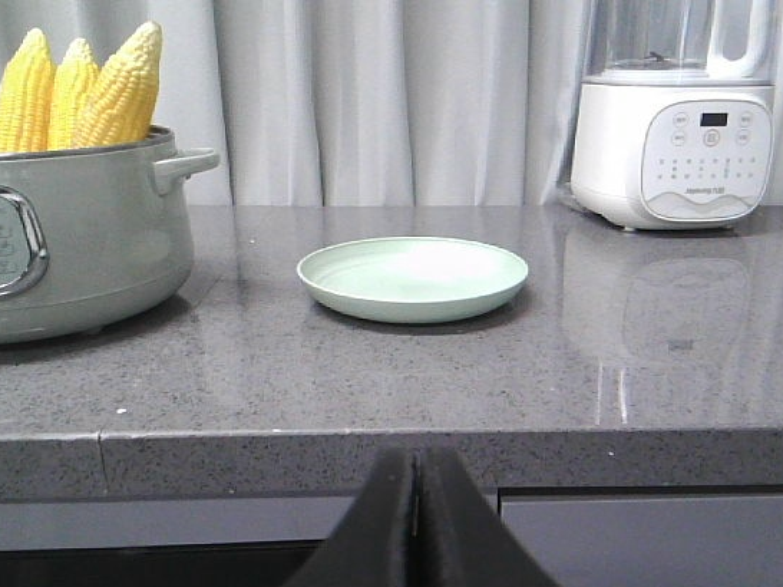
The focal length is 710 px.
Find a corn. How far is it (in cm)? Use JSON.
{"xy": [16, 129], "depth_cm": 59.3}
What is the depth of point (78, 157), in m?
0.47
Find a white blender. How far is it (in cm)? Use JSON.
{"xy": [673, 142], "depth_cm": 77.6}
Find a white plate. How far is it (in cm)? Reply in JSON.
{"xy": [386, 279], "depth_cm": 65.1}
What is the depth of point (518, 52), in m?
0.94
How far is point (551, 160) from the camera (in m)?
1.00
